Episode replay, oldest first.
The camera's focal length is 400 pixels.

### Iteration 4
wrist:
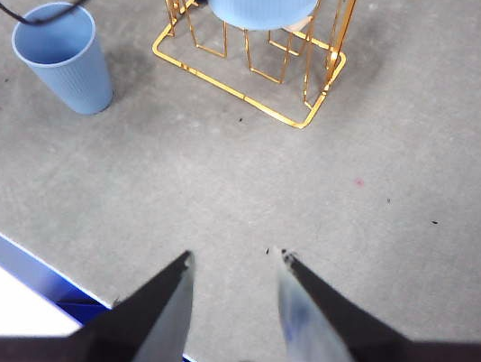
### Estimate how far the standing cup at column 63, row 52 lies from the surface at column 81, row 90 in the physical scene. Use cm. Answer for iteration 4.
6.0


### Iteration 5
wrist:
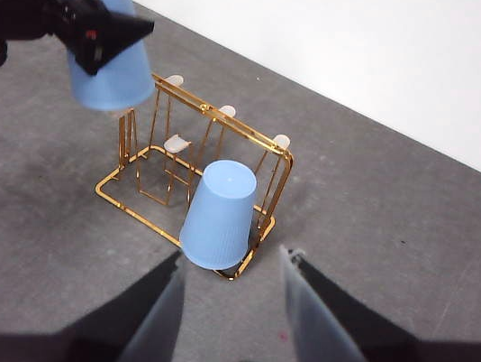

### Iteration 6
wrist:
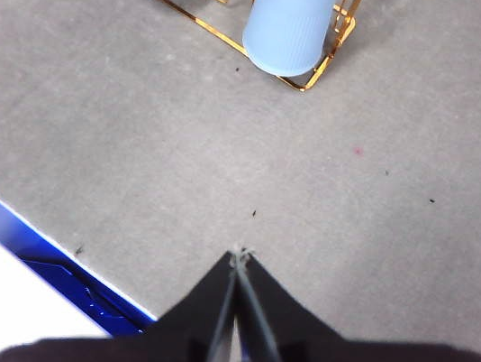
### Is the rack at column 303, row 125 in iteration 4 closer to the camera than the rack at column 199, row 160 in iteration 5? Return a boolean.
true

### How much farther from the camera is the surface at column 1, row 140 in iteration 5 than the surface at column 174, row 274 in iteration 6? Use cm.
19.7

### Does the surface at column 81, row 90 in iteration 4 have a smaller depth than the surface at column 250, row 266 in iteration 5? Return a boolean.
true

